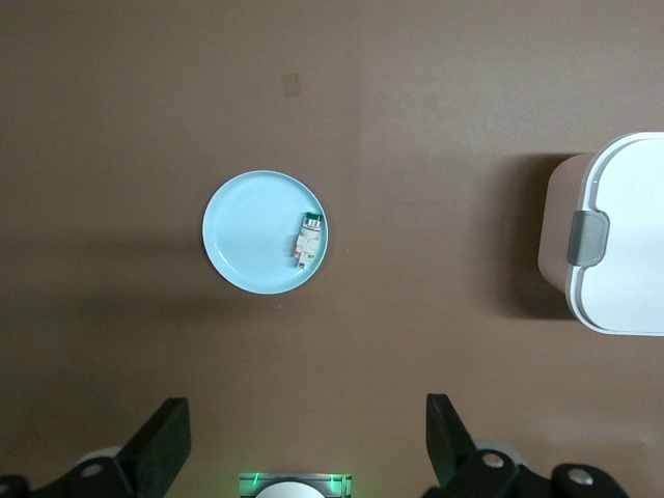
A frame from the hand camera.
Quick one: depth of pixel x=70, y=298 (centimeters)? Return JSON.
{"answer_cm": 63.0}

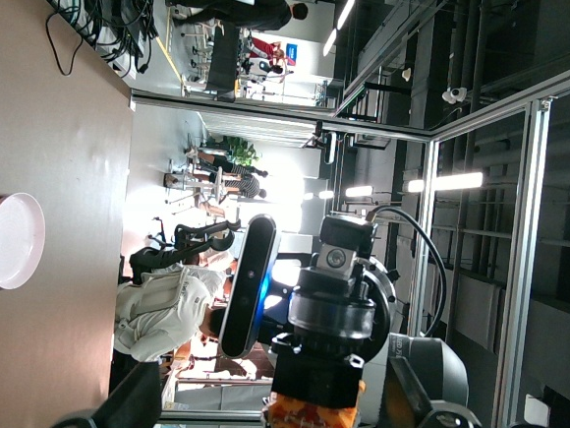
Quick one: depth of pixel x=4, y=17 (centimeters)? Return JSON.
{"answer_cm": 70.1}

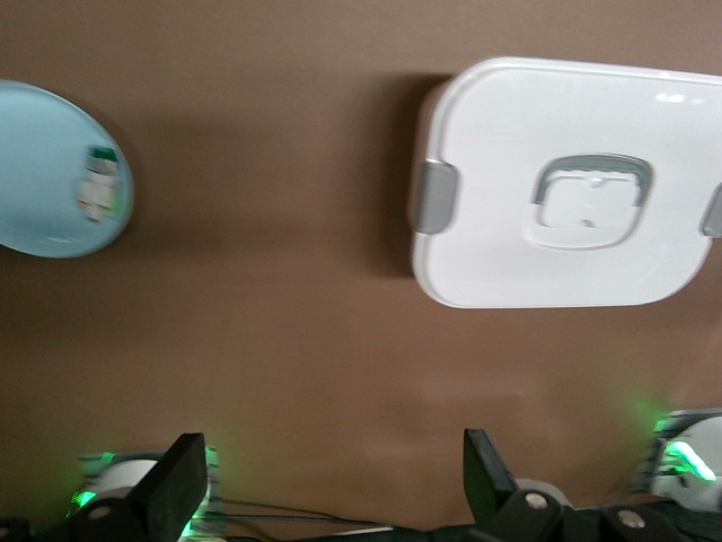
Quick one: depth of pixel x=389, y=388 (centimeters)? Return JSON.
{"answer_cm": 69.6}

